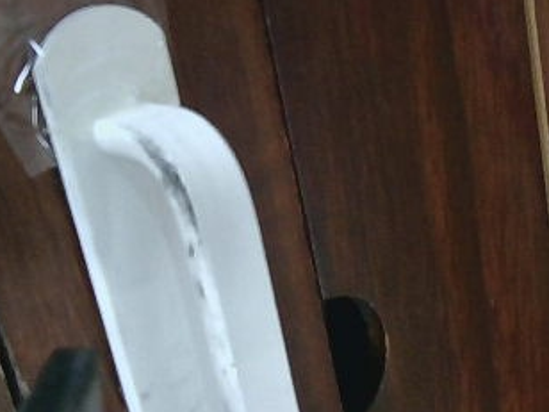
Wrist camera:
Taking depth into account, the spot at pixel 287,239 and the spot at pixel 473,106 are 7.5 centimetres apart.
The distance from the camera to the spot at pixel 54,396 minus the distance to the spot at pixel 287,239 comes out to -8.5 centimetres.
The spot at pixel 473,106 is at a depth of 24.5 centimetres.
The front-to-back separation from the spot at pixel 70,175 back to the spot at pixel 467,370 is 9.5 centimetres.
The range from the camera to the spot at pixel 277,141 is 20.5 centimetres.
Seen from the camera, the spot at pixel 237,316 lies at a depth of 15.8 centimetres.
